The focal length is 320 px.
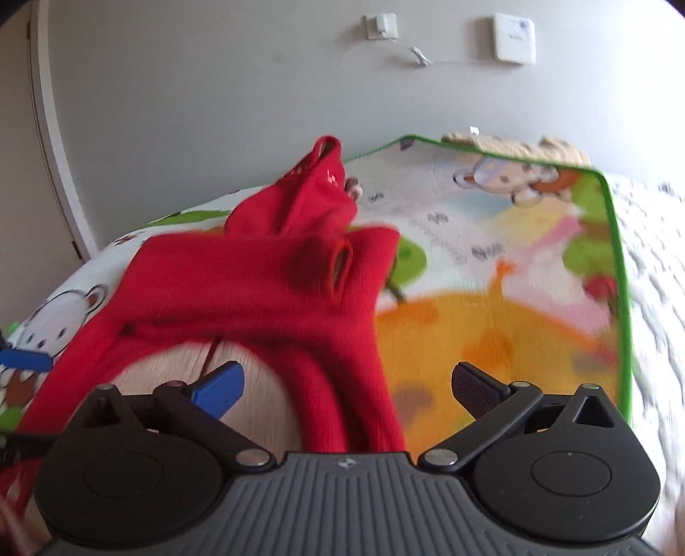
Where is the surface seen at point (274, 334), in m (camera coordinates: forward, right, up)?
(0.245, -0.058, -0.036)

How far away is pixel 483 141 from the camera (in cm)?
64.1

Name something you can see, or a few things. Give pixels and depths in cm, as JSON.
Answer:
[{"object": "cartoon play mat", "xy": [492, 308], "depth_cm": 28.4}]

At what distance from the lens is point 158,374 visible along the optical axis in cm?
22.6

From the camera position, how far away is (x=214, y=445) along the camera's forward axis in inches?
2.36

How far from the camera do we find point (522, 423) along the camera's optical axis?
7.3 cm

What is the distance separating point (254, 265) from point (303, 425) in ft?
0.549

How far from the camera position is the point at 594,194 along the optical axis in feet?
1.127

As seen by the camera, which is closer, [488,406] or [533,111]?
[488,406]

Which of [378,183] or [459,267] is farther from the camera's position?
[378,183]

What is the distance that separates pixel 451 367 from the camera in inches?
9.29

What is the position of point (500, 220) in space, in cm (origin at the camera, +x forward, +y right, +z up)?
(42.7, 22.5, 10.2)

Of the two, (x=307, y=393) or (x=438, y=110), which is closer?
(x=307, y=393)

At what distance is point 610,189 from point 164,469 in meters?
0.531

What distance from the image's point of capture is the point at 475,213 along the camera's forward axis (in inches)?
18.01

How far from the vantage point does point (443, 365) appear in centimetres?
23.9

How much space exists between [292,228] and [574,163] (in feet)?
2.434

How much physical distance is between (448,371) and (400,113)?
33.81 inches
